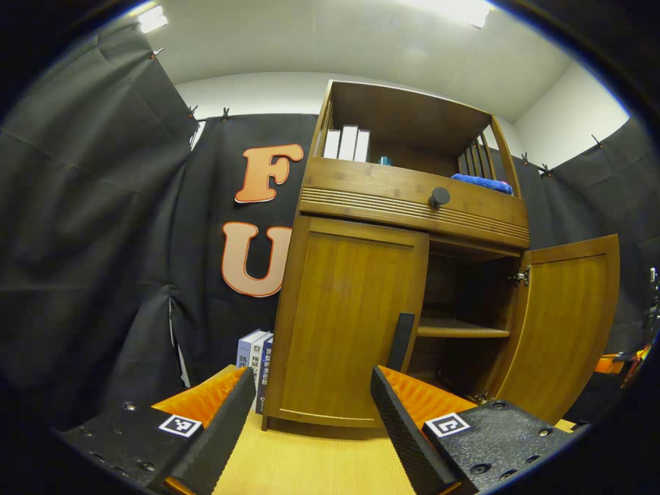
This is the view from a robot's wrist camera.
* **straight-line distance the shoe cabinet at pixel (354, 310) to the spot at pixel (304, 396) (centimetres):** 25.5
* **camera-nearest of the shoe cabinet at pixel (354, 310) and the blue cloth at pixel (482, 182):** shoe cabinet
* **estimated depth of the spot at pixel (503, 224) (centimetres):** 45.0
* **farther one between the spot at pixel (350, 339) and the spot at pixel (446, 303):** spot at pixel (446, 303)
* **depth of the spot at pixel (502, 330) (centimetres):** 44.7
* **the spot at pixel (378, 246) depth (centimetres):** 45.6
